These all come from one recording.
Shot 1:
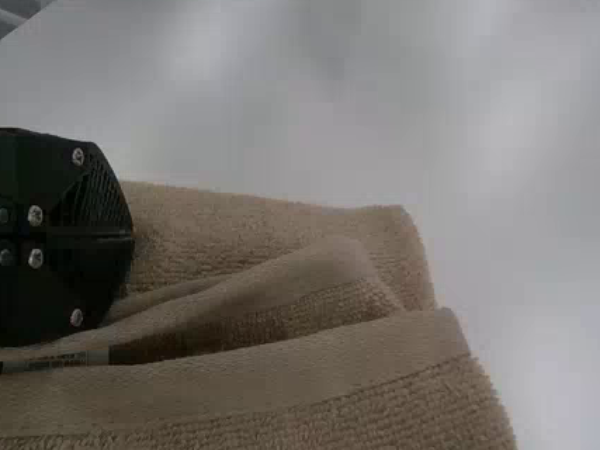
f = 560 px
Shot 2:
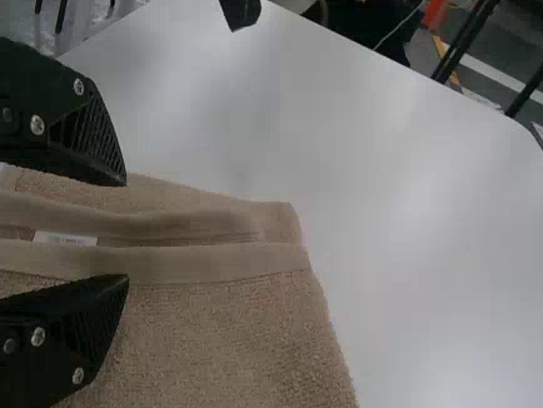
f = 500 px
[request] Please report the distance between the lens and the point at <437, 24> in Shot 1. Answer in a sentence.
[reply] That's 20.1 in.
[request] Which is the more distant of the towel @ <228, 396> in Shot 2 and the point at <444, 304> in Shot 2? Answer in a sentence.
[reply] It's the point at <444, 304> in Shot 2.
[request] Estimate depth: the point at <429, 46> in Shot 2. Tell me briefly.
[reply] Depth: 197.0 in.
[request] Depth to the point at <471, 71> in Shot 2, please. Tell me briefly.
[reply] Close to 193.4 in.
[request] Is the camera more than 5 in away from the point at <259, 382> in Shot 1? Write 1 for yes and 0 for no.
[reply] 1
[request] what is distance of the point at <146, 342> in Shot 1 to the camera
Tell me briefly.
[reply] Close to 7.0 in.
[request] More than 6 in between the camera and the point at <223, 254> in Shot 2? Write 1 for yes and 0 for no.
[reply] 1
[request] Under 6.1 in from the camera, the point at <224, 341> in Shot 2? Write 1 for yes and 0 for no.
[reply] 0
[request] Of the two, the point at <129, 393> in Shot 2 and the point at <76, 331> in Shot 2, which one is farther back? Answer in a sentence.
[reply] The farther one is the point at <129, 393> in Shot 2.
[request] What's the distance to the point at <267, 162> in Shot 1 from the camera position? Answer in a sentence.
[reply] It's about 11.6 in away.
